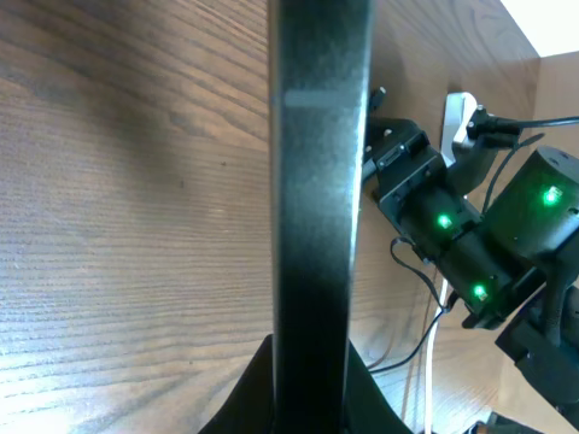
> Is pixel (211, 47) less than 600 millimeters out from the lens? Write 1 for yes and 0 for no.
1
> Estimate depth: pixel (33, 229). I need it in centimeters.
The depth is 22.3 centimeters.
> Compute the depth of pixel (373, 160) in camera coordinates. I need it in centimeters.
It's about 32.3 centimeters away.
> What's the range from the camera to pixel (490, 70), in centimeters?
65.6 centimeters from the camera.
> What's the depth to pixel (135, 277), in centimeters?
That's 26.6 centimeters.
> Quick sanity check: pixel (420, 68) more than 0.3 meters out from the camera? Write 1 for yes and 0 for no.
1
